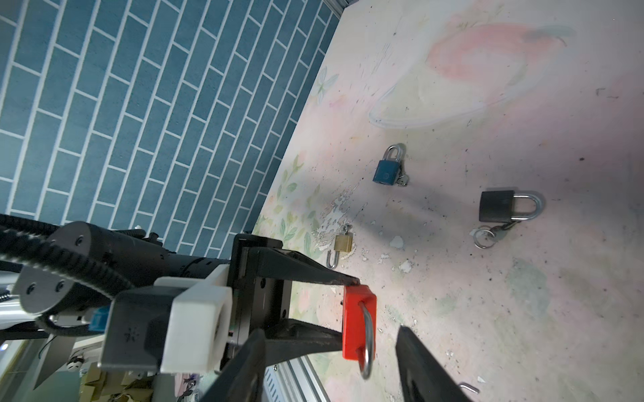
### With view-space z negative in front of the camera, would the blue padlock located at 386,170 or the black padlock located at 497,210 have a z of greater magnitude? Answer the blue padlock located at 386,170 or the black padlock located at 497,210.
the blue padlock

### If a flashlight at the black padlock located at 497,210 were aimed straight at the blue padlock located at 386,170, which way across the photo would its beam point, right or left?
left

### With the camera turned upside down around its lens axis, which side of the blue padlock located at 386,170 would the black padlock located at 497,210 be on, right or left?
left

